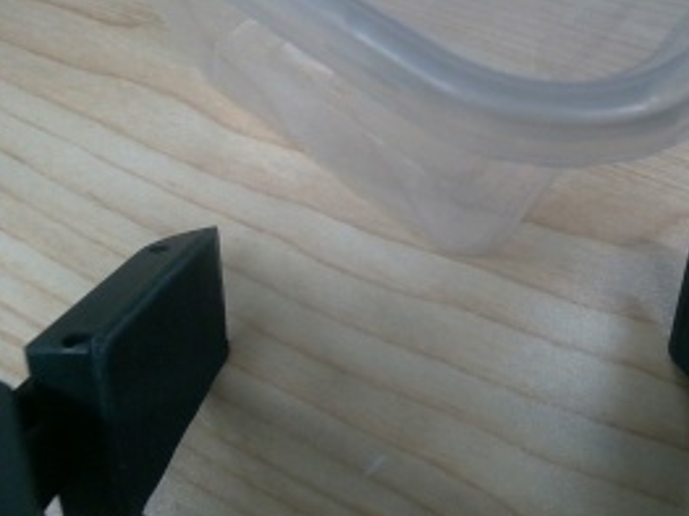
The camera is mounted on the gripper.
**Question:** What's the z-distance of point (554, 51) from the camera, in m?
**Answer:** roughly 0.128 metres

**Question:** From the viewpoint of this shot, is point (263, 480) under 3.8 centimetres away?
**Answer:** no

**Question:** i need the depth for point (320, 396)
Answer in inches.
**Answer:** roughly 3.9 inches

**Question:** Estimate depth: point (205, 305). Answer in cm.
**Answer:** roughly 8.5 centimetres

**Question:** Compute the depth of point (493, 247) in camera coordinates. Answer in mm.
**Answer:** roughly 107 millimetres

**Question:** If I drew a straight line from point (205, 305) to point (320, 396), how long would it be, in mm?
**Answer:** roughly 27 millimetres

